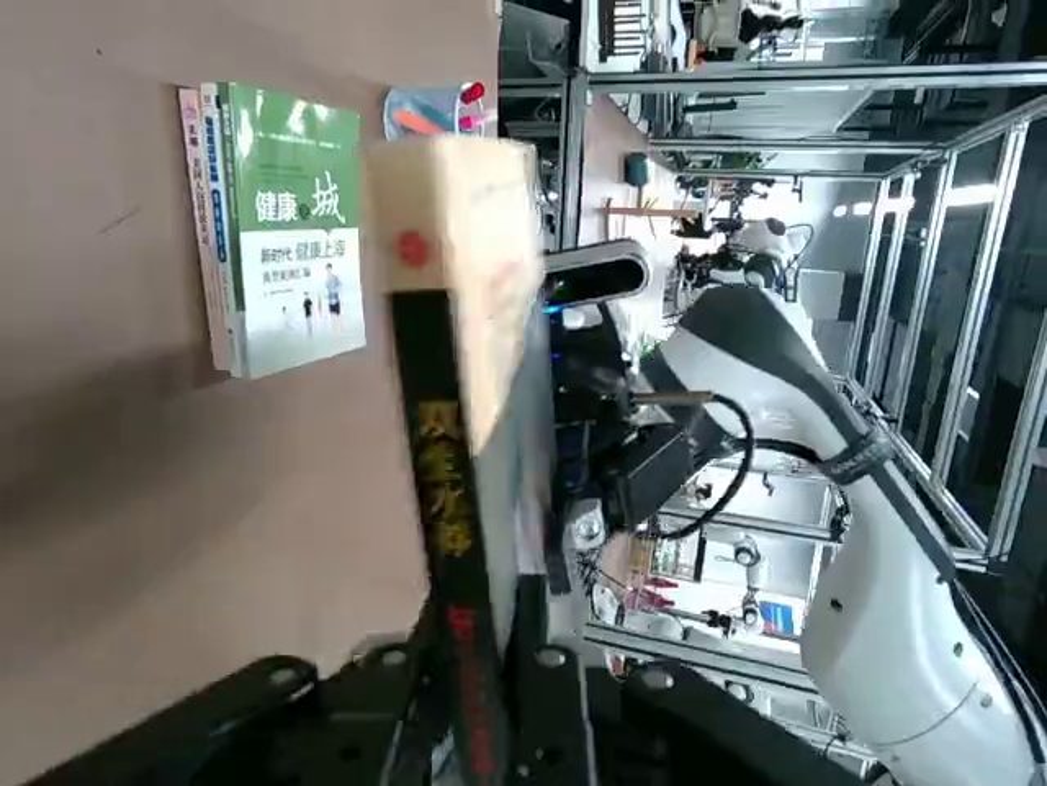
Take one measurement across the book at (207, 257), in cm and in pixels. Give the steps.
True span ≈ 22.6 cm
Edge pixels: (188, 89), (221, 369)
Span in the image = sqrt((221 - 188)^2 + (369 - 89)^2) = 282 px
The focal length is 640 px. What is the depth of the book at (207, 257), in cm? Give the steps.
Distance = focal length * true span / span in the image = 640 * 22.6 / 282 = 51.3 cm
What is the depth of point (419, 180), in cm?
8.3
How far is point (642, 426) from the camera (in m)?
0.353
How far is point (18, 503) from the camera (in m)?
0.417
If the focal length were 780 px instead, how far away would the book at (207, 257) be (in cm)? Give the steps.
Distance = focal length * true span / span in the image = 780 * 22.6 / 282 = 62.5 cm
